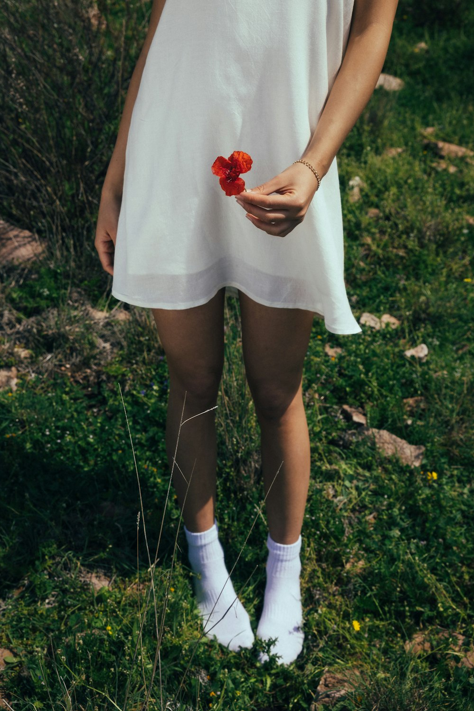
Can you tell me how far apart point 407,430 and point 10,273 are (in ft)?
7.24

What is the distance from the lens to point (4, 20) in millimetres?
3331

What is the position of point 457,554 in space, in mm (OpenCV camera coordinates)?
(797, 722, 2131)

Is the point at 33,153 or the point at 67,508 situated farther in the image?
the point at 33,153

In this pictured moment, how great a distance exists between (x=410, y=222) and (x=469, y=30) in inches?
153

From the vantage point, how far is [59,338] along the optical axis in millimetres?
2856

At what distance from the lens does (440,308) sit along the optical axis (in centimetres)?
313

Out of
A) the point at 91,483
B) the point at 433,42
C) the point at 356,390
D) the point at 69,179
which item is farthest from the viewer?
the point at 433,42

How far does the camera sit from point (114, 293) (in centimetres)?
151

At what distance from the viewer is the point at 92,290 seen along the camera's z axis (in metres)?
3.16

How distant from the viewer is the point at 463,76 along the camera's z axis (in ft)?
18.1

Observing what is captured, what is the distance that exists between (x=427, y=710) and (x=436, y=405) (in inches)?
51.8

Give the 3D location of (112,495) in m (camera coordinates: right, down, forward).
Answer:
(-0.49, 0.55, 2.31)

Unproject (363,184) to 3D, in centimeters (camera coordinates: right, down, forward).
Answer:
(87, -117, 404)

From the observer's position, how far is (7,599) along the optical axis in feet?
6.51

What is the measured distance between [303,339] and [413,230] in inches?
95.2

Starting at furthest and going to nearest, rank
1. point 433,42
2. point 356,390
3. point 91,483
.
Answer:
point 433,42 > point 356,390 > point 91,483

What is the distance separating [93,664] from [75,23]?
126 inches

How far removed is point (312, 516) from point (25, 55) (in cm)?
279

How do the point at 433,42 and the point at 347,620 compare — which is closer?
the point at 347,620

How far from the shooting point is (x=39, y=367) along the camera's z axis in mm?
2789

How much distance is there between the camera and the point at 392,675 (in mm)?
1723

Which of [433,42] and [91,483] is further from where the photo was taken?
[433,42]
